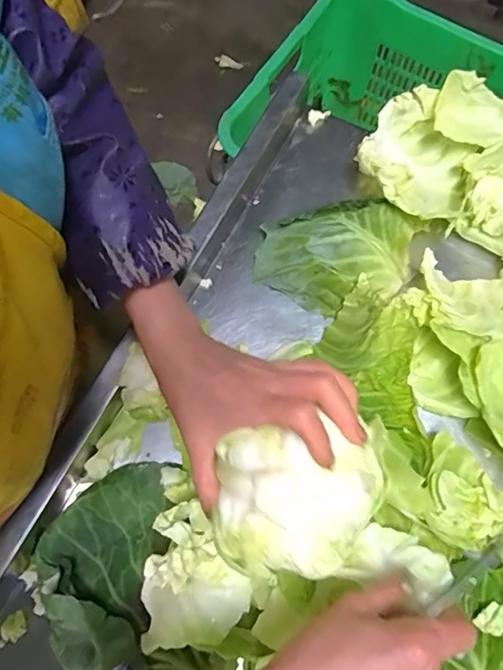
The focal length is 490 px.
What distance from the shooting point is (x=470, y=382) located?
416 mm

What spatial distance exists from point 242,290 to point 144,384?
5.18 inches

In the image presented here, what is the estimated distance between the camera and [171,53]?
1.508 metres

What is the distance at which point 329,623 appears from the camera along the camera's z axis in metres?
0.281

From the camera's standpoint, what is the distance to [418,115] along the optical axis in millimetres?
495

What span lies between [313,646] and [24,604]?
263 millimetres

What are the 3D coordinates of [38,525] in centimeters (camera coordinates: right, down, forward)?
(-18.3, 16.4, 42.1)

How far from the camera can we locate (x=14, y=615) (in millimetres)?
396

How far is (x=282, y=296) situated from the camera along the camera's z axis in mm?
471

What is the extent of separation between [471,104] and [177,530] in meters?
0.473

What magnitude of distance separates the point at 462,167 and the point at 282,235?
0.195 m

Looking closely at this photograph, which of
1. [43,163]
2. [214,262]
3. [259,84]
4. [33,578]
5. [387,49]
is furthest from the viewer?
[387,49]

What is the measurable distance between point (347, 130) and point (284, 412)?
0.362 meters

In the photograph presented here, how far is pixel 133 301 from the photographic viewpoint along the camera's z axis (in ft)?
1.099

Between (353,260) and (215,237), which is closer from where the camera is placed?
(353,260)

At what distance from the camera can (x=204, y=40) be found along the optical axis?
151.2cm

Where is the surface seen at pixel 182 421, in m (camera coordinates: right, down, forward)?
(-0.048, 0.060, 0.338)

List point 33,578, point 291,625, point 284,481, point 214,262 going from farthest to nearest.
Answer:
1. point 214,262
2. point 33,578
3. point 291,625
4. point 284,481

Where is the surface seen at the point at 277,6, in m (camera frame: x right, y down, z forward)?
(0.084, -1.057, 1.574)

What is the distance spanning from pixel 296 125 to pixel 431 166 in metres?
0.149

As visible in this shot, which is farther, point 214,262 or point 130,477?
point 214,262

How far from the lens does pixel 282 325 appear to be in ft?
1.527

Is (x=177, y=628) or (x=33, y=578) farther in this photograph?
(x=33, y=578)
